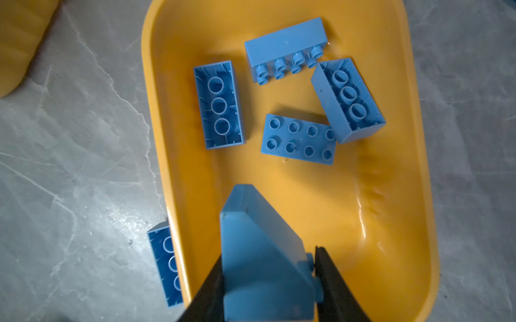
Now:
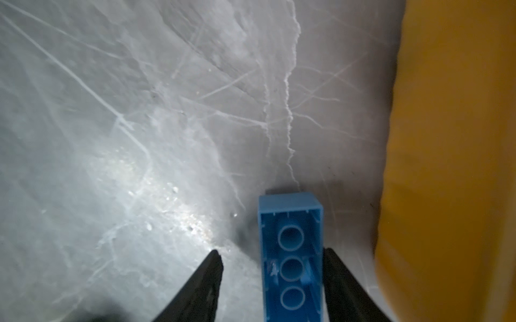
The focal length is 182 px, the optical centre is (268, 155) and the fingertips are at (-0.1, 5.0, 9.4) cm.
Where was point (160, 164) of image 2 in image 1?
[81, 219]
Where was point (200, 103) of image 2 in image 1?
[99, 179]
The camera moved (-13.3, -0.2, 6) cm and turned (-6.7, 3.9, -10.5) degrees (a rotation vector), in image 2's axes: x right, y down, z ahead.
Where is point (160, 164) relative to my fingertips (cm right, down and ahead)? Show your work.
Same point in image 1: (81, 219)
Lens distortion: small
Without the rotation = (81, 219) rotated by (6.7, -3.9, 10.5) degrees = (51, 162)
Parallax in x = 51 − 160 = -109 px
Pixels from centre = 51 − 268 = -217 px
Depth = (focal length × move right − pixels from centre × move ahead) / parallax = (182 × (-13.3) − (-217) × 6) / (-109) = (-2420.6 − (-1302)) / (-109) = -1118.6 / (-109) = 10.3 cm
Right of the camera = (x − centre x) × depth / focal length = (160 − 268) × 10.3 / 182 = -6.1 cm
Down from the camera = (y − centre y) × depth / focal length = (164 − 155) × 10.3 / 182 = 0.5 cm
From the fingertips = (right, down, depth) − fingertips = (-6.1, 0.5, 10.3) − (-0.1, 5.0, 9.4) = (-6.0, -4.5, 0.9) cm
Between the fingers? no
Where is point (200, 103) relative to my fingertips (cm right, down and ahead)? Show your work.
Same point in image 1: (99, 179)
Lens distortion: small
Without the rotation = (99, 179) rotated by (6.7, -3.9, 10.5) degrees = (74, 124)
Parallax in x = 74 − 200 = -126 px
Pixels from centre = 74 − 268 = -194 px
Depth = (focal length × move right − pixels from centre × move ahead) / parallax = (182 × (-13.3) − (-194) × 6) / (-126) = (-2420.6 − (-1164)) / (-126) = -1256.6 / (-126) = 10.0 cm
Right of the camera ≈ -3.8 cm
Down from the camera ≈ -2.7 cm
From the fingertips = (right, down, depth) − fingertips = (-3.8, -2.7, 10.0) − (-0.1, 5.0, 9.4) = (-3.7, -7.7, 0.6) cm
Between the fingers? no
